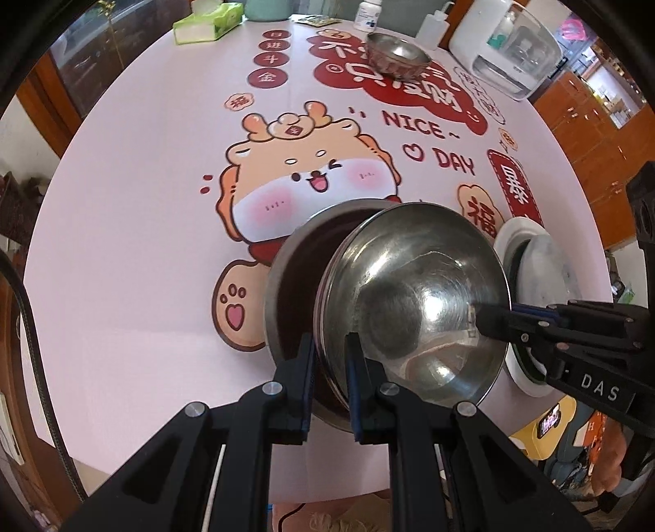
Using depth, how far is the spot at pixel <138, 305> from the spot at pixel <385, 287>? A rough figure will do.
19 cm
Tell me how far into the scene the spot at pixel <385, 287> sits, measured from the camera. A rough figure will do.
14 cm
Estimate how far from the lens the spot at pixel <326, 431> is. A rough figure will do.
17 cm
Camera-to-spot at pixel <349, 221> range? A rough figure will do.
15 cm
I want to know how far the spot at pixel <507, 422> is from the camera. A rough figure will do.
19 cm
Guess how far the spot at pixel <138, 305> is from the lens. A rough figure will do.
16 cm
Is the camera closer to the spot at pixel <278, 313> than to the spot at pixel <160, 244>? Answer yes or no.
Yes
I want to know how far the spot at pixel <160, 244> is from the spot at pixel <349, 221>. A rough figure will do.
16 cm
